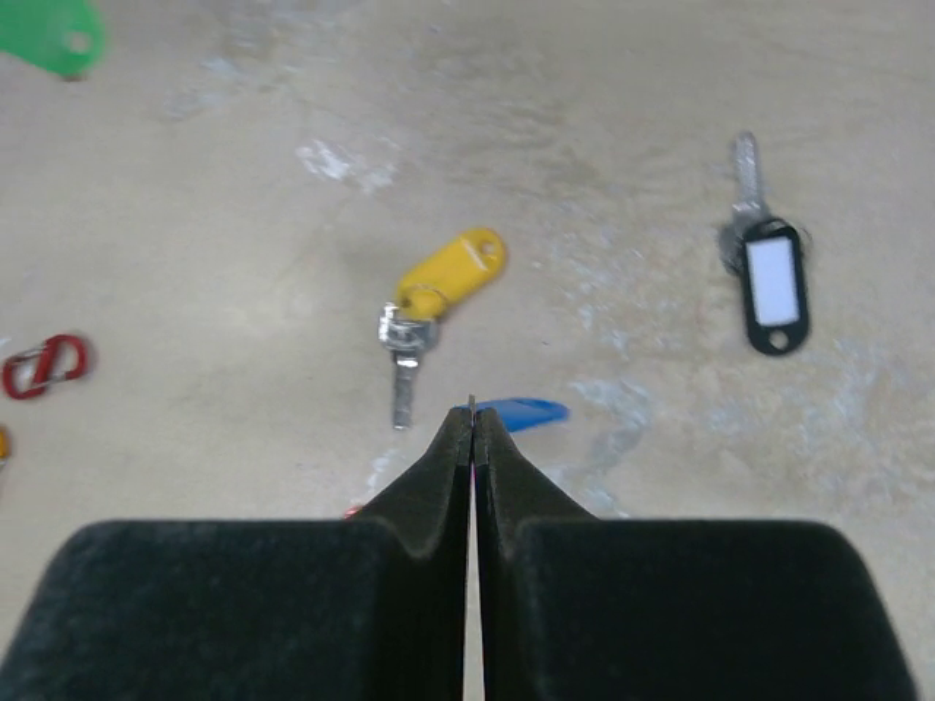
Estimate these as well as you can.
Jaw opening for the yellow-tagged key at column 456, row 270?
about 2.2 centimeters
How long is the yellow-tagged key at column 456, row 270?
about 4.9 centimeters
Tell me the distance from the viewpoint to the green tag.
about 28.1 centimeters
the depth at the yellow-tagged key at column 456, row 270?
about 23.0 centimeters
